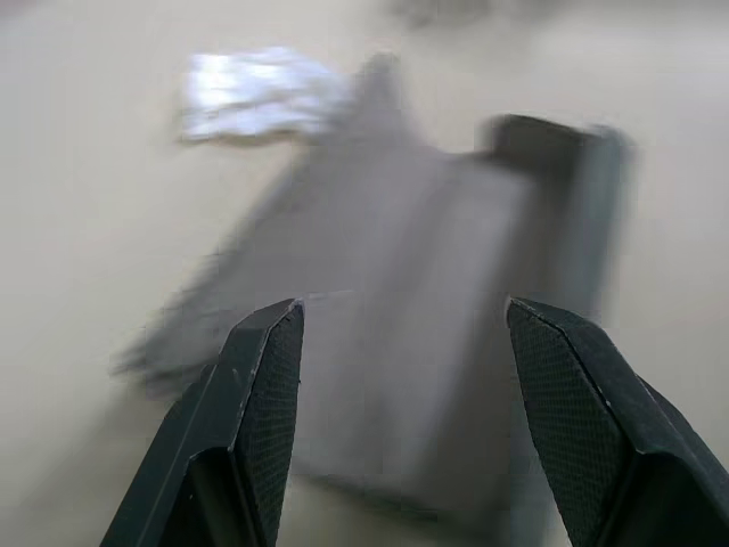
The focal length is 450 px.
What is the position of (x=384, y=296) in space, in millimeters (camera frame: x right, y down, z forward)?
(7, 8, 162)

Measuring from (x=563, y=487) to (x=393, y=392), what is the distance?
0.068m

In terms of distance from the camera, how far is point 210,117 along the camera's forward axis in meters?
0.236

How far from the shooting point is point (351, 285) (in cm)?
16.7

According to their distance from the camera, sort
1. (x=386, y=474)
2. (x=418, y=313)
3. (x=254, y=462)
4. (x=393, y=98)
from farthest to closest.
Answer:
(x=393, y=98) > (x=418, y=313) > (x=386, y=474) > (x=254, y=462)

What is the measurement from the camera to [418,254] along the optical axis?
17.1 centimetres

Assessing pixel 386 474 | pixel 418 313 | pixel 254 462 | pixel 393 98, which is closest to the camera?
pixel 254 462

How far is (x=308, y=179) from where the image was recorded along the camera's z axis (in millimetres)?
206

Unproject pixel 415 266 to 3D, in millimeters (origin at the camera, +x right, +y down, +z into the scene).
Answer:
(19, -3, 168)

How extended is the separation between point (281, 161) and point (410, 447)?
0.485 feet

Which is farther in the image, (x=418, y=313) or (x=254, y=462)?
(x=418, y=313)

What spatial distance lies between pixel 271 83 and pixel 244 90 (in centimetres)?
1.5

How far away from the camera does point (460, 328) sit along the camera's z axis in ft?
0.487

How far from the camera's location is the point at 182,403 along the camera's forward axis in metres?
0.066

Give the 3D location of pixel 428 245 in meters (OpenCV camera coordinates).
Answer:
(0.025, -0.011, 0.173)

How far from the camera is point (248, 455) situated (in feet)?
0.205

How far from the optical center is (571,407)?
0.233ft

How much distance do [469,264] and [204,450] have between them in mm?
122

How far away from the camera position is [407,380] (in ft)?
0.458

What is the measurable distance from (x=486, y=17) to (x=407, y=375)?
24.9 cm

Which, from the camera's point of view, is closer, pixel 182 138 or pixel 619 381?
pixel 619 381

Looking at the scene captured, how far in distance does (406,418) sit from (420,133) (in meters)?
0.140

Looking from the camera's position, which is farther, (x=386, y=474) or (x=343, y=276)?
(x=343, y=276)
